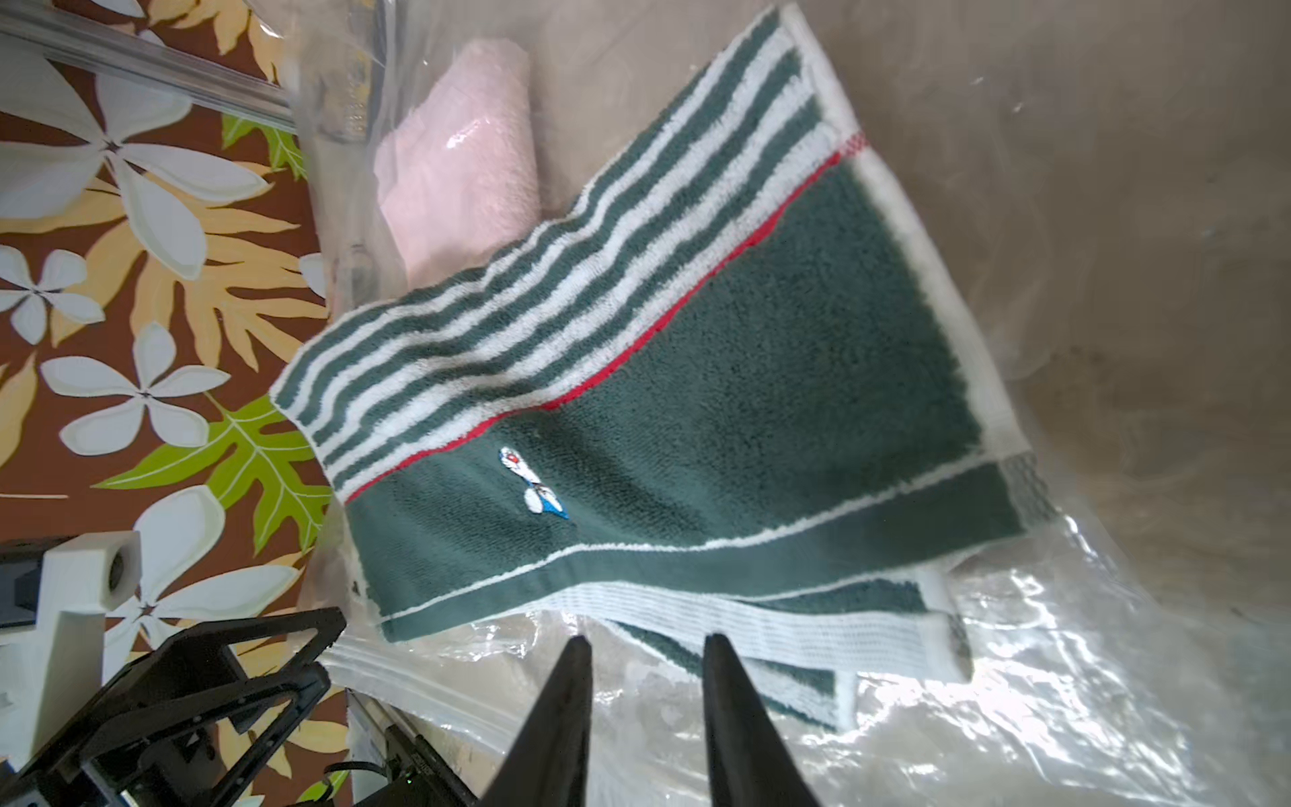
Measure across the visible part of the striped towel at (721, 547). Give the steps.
Actual span ~ 19.9 cm
Edges: (537, 227), (822, 722)
Span in the image = sqrt((822 - 537)**2 + (722 - 227)**2) = 571 px
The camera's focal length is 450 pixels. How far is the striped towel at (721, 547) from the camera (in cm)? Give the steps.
Distance from the camera = focal length * actual span / span in the image = 450 * 19.9 / 571 = 15.7 cm
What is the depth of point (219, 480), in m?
0.578
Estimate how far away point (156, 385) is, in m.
0.543
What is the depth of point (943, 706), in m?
0.140
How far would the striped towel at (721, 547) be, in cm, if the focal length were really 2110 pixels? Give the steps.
Distance from the camera = focal length * actual span / span in the image = 2110 * 19.9 / 571 = 73.5 cm
